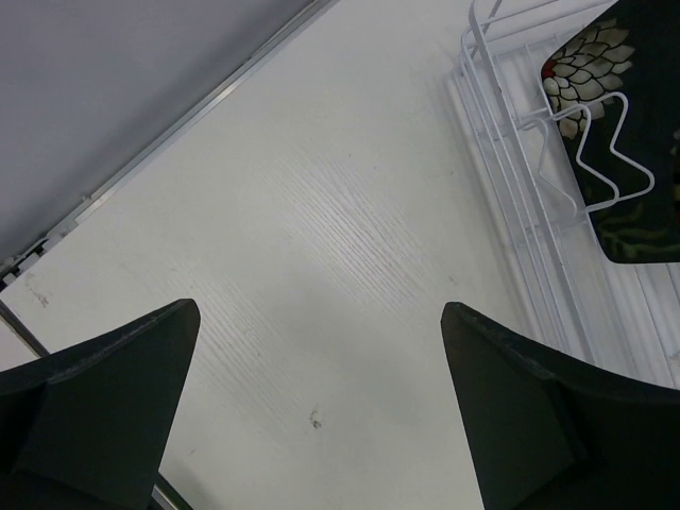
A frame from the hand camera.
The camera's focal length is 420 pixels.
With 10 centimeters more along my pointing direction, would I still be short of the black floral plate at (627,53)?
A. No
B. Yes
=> B
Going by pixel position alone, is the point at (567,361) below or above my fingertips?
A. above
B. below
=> B
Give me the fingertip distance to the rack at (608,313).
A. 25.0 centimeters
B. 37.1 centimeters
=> B
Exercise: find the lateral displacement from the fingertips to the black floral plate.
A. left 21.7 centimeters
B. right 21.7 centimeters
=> B
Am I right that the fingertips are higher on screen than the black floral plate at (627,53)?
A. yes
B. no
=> B
